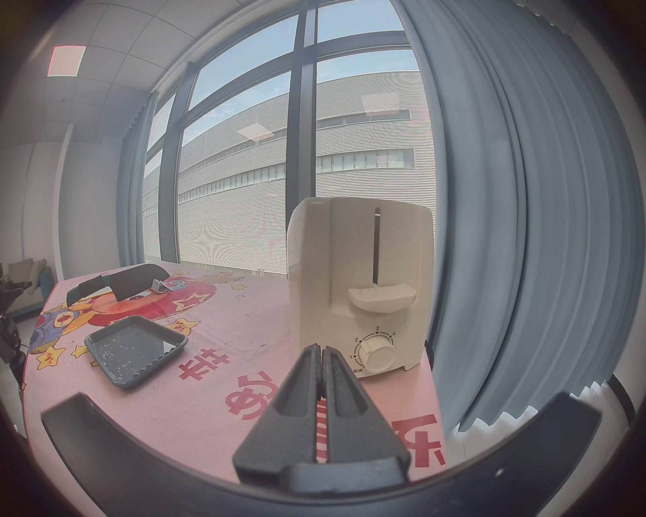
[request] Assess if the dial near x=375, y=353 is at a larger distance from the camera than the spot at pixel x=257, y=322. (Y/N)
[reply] N.
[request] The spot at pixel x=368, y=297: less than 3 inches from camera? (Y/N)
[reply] N.
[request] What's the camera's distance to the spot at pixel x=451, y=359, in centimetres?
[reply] It's 38.6 centimetres away.
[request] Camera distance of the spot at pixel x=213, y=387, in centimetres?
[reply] The spot at pixel x=213, y=387 sits about 11.3 centimetres away.
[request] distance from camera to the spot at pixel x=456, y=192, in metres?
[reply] About 0.372 metres from the camera.
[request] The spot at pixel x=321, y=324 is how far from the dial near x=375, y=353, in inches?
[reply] roughly 1.7 inches
